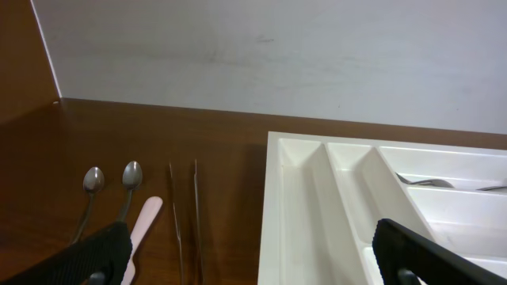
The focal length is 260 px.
> My fingers vs the spoons at [93, 180]: how far apart, left to right?
left: 22.7 cm
> Along the viewing direction, how far away is the spoons at [93, 180]?
around 36.0 cm
